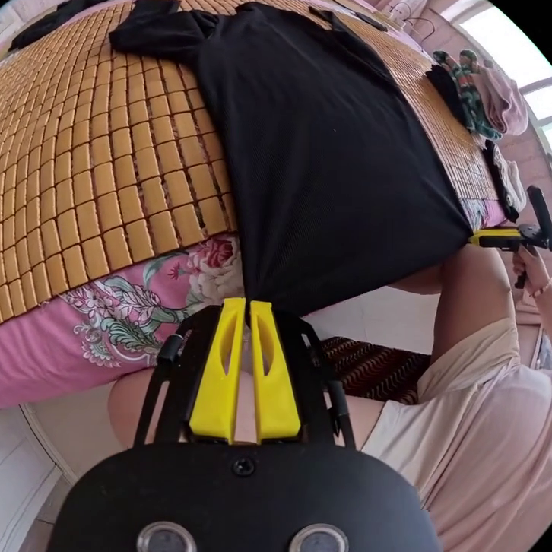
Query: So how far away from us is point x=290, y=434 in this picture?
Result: Estimated at 56 mm.
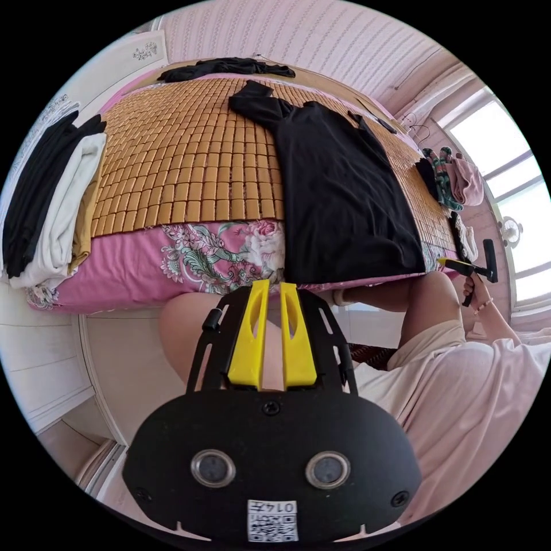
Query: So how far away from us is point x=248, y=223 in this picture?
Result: Estimated at 252 mm.
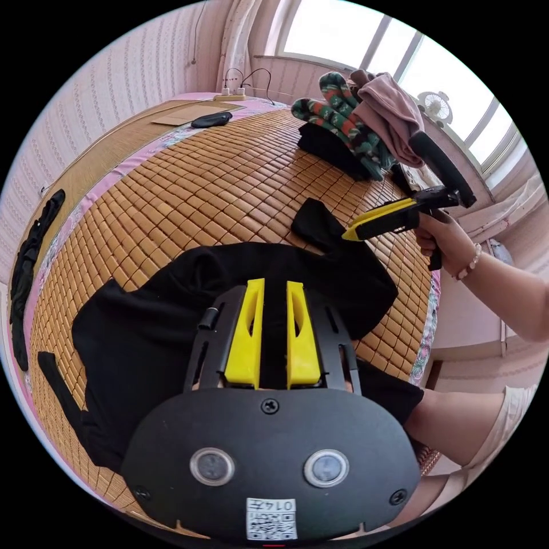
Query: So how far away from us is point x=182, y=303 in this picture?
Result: Estimated at 204 mm.
